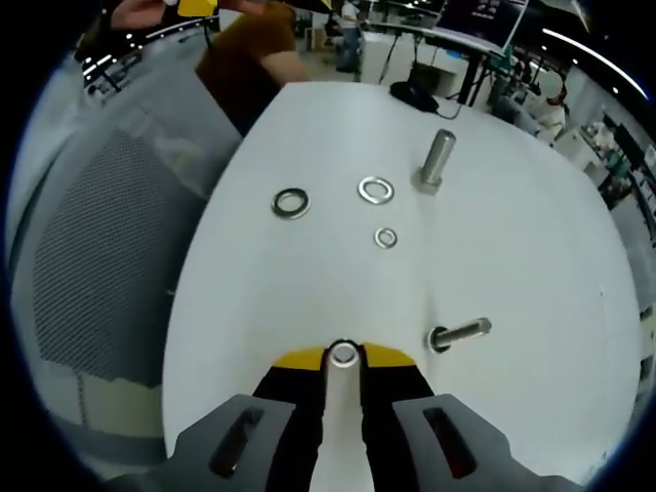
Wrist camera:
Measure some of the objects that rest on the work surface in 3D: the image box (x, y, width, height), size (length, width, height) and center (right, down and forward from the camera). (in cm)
1. silver metal bolt: [427, 318, 65, 35], [1.7, 1.3, 5.9], [7.4, 5.5, 10.7] cm

